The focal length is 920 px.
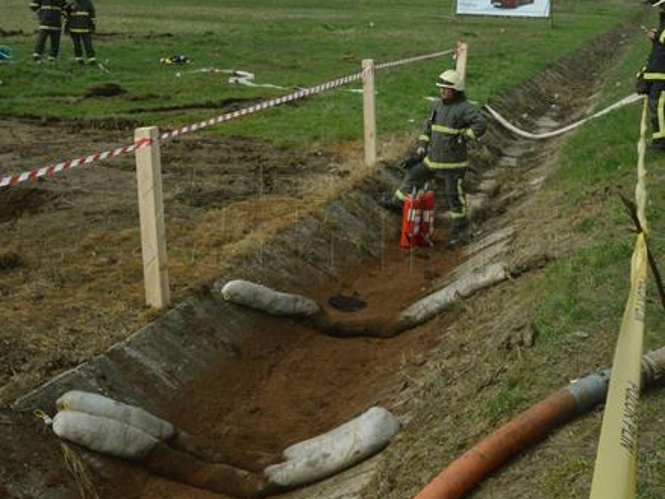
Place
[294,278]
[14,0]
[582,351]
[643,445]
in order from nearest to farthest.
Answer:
[643,445] < [582,351] < [294,278] < [14,0]

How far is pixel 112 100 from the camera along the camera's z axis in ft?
54.9

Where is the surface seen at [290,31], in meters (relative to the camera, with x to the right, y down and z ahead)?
(-1.50, -7.70, 32.13)

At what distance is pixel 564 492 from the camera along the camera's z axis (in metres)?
4.07

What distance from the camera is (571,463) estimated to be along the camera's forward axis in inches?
168

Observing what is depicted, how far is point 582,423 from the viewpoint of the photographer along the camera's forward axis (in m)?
4.73

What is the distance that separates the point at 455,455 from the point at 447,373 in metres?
1.61

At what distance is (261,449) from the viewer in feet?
21.0

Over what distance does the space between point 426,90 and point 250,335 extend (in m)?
12.0

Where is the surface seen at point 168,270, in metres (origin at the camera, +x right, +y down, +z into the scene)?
(-1.44, 0.18, 8.06)

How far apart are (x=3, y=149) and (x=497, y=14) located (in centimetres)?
3480

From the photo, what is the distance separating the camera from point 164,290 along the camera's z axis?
7.31 metres

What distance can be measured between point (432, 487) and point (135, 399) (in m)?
2.78

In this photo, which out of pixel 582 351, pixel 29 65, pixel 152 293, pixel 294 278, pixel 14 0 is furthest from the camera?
pixel 14 0

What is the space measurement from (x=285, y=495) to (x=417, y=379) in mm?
1480

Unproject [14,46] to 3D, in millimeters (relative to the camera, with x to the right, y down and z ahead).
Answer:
(-8376, -5346, 23944)

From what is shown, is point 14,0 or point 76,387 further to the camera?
point 14,0

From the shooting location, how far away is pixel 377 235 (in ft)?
35.5

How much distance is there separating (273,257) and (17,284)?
2.43 metres

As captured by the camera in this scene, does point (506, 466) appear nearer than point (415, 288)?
Yes

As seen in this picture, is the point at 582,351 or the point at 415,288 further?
the point at 415,288

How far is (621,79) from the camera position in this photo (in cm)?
2240

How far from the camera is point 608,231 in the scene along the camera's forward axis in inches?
332
